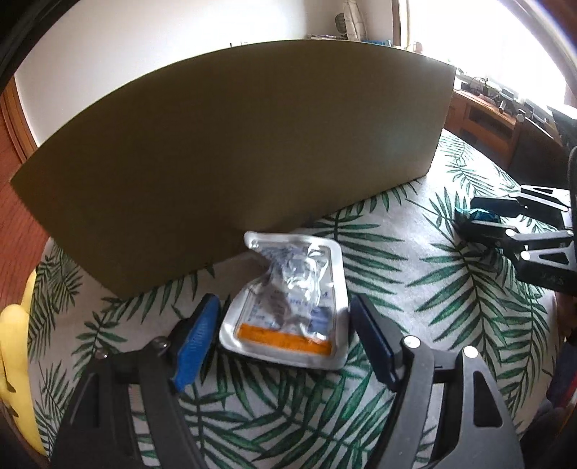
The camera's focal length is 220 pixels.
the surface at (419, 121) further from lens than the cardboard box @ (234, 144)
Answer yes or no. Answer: yes
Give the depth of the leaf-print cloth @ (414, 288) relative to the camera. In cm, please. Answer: 12.4 centimetres
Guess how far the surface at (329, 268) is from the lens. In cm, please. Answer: 13.3 centimetres
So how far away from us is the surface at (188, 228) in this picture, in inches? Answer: 4.5 inches
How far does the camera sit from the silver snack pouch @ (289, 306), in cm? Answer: 11.0 centimetres
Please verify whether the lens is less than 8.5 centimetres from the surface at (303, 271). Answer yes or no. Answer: no
